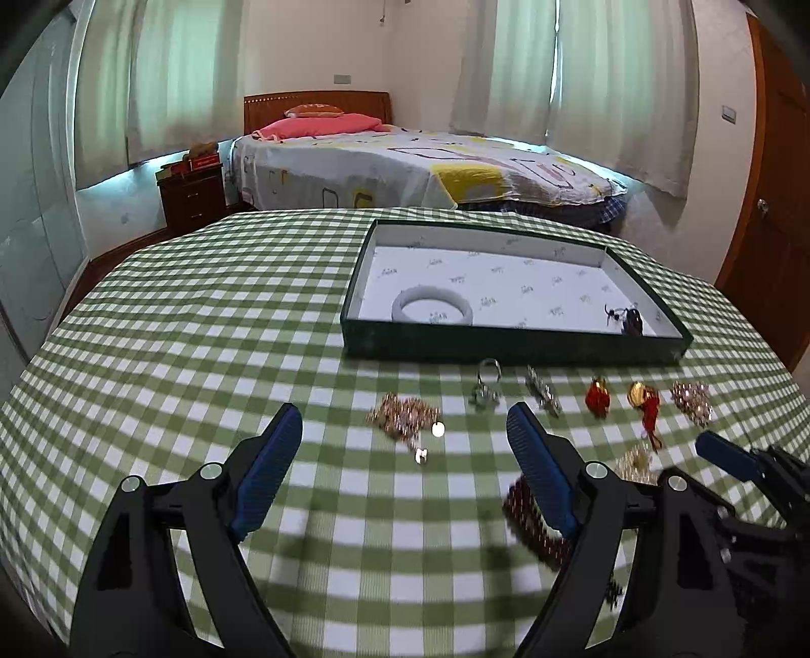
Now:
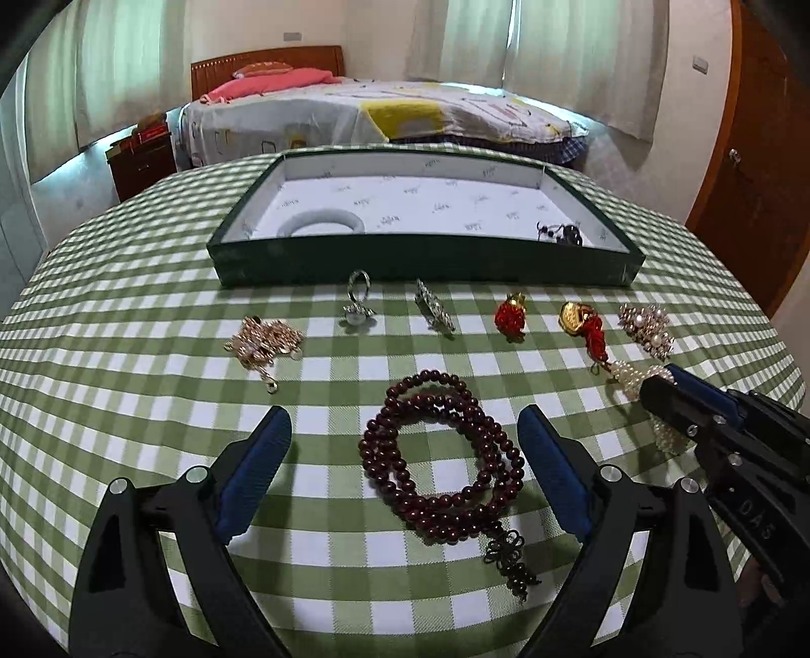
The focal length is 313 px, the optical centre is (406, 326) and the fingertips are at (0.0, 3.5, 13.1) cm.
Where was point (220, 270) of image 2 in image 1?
[349, 343]
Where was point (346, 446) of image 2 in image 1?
[491, 506]
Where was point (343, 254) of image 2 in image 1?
[471, 342]
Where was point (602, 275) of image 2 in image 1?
[659, 356]
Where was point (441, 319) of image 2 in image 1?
[550, 401]
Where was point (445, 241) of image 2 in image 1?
[549, 335]
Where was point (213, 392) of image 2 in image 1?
[361, 461]
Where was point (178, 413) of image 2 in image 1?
[325, 479]
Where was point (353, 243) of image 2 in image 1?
[479, 334]
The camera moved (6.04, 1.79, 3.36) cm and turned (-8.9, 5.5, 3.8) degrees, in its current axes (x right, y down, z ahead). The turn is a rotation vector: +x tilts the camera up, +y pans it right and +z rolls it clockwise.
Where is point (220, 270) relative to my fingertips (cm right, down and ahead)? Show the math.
Match in image 1: (349, 343)
Lens distortion: too large to triangulate
Depth by eye: about 17.5 cm
Right of the camera: about -12.0 cm
Down from the camera: about -3.7 cm
From the fingertips = (right, down, depth) - fingertips = (-12.0, -3.7, 17.5) - (0.0, 3.5, 13.1) = (-12.0, -7.2, 4.4) cm
Is that point where the fingertips would close? no
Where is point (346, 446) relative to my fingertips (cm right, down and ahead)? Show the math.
Match in image 1: (491, 506)
Lens distortion: too large to triangulate
Depth by eye: about 12.2 cm
Right of the camera: about -2.5 cm
Down from the camera: about 5.0 cm
From the fingertips = (right, down, depth) - fingertips = (-2.5, 5.0, 12.2) - (0.0, 3.5, 13.1) = (-2.5, 1.5, -0.9) cm
Is that point where the fingertips would close? maybe
